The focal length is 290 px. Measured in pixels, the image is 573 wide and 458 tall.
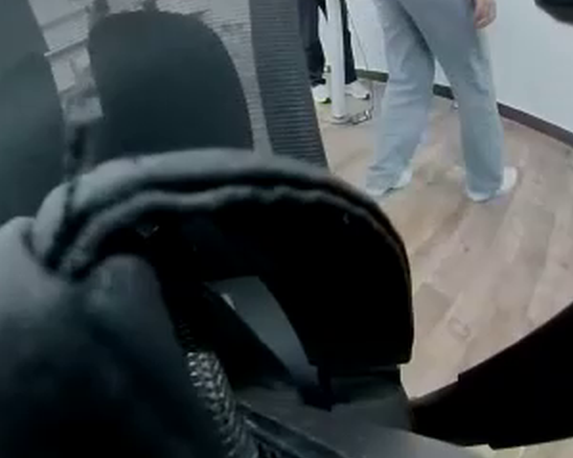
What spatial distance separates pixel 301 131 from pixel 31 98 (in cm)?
26.3

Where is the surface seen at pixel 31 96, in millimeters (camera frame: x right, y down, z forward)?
(-233, -136, 191)

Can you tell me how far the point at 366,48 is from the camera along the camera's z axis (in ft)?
7.772

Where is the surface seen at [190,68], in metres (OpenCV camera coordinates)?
(-0.075, -0.143, 0.225)

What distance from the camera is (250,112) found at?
24.8cm

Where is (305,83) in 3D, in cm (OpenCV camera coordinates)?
(2.2, -12.7, 25.0)

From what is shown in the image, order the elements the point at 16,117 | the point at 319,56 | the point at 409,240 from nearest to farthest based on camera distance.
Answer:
1. the point at 16,117
2. the point at 409,240
3. the point at 319,56

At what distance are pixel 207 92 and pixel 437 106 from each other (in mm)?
2175

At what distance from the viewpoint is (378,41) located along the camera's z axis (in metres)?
2.254

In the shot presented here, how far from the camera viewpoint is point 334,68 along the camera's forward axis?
64.52 inches

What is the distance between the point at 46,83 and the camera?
0.193 meters

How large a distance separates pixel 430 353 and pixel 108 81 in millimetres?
867

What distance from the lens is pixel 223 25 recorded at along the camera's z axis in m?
0.222

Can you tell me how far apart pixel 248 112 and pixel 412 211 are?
1.026 meters

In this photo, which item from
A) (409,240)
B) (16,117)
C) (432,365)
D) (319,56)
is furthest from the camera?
(319,56)

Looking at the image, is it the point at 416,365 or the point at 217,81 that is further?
the point at 416,365

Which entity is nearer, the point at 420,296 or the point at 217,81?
the point at 217,81

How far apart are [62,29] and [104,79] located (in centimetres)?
7.2

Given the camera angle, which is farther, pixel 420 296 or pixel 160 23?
pixel 420 296

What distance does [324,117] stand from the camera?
1.857 meters

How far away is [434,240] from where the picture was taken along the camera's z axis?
1022 mm

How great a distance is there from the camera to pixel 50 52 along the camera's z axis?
7.37 inches

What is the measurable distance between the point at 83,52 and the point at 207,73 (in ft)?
0.395
